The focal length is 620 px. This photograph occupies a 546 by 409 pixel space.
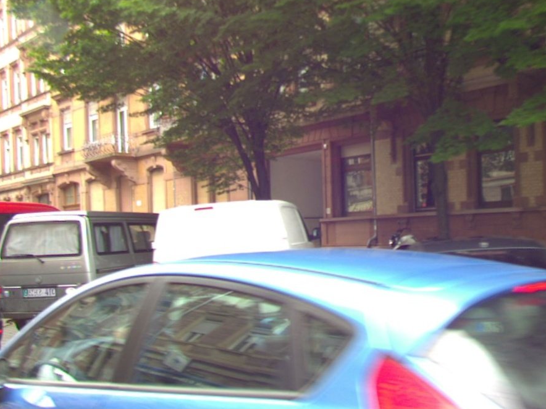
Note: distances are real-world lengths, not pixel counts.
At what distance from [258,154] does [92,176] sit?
15174mm

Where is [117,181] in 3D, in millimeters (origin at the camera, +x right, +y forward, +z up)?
(-6791, 28630, 954)

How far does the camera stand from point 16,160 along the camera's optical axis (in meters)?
37.6

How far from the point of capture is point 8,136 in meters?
38.1

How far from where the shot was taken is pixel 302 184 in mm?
22241

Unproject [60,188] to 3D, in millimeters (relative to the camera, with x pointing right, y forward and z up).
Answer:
(-10619, 32957, 728)

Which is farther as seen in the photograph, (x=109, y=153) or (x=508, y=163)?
(x=109, y=153)

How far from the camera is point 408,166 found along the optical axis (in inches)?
641

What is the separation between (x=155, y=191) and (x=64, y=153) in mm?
8256

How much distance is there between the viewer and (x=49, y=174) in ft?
110

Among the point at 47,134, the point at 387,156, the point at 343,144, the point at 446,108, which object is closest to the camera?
the point at 446,108

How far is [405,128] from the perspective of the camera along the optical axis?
53.2 ft

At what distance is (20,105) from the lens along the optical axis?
1424 inches

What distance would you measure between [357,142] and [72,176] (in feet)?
60.5

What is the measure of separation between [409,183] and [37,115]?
2448 centimetres

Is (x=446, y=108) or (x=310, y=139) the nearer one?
(x=446, y=108)

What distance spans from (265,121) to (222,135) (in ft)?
3.33

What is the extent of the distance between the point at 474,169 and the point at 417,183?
2045mm

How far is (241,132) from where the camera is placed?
56.2 feet

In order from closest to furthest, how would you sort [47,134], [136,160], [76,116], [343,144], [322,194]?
1. [343,144]
2. [322,194]
3. [136,160]
4. [76,116]
5. [47,134]

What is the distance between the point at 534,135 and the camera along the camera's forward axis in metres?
13.5

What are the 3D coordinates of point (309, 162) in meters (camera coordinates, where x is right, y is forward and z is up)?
(1.40, 22.48, 1.48)

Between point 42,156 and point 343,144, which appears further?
point 42,156
